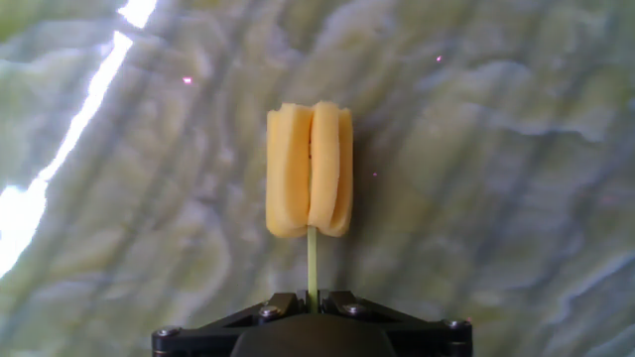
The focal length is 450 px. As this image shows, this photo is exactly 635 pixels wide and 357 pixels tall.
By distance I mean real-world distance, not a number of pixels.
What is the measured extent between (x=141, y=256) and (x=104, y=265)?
2.5 centimetres

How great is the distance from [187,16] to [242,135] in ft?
0.280

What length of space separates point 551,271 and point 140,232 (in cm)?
26.7

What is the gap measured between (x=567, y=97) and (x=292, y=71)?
175mm

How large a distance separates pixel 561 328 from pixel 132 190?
0.291 meters

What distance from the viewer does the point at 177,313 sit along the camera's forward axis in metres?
0.297

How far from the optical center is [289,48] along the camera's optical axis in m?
0.291

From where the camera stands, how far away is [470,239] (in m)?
0.288

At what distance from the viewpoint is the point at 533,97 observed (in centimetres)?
28.5

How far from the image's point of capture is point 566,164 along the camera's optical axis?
28.5 centimetres

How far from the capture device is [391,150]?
290 mm

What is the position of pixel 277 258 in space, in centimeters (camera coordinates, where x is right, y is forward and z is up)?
(-2.8, 29.4, -5.5)

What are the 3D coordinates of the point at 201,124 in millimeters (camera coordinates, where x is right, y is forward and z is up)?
(-78, 294, 33)

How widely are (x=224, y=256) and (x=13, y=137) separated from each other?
0.162 meters

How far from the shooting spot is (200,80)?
29.4cm

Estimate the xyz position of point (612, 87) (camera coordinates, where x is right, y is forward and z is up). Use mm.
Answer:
(184, 283, 55)

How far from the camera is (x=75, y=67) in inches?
11.70

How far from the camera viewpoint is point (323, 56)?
290 mm
